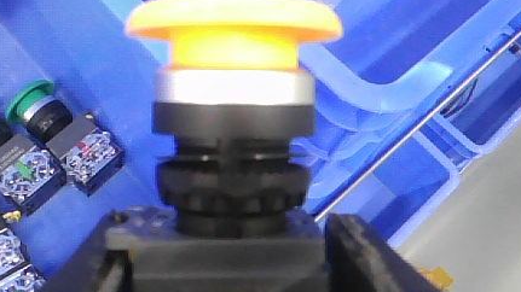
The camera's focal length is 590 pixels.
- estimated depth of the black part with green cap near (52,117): 15.2 inches.
